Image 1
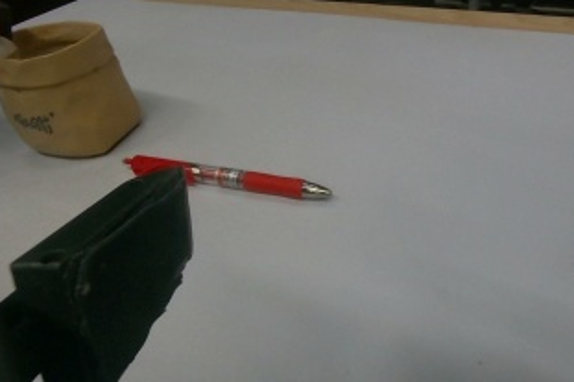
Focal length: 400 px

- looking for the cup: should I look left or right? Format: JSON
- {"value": "left"}
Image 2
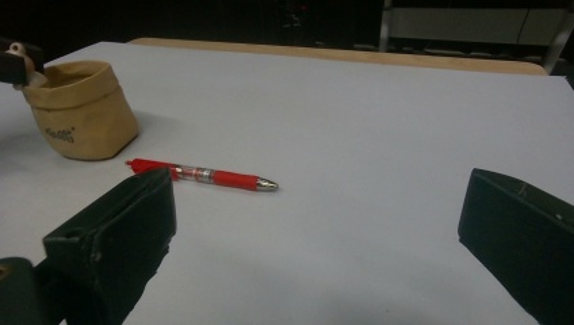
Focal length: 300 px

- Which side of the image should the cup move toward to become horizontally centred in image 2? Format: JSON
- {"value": "right"}
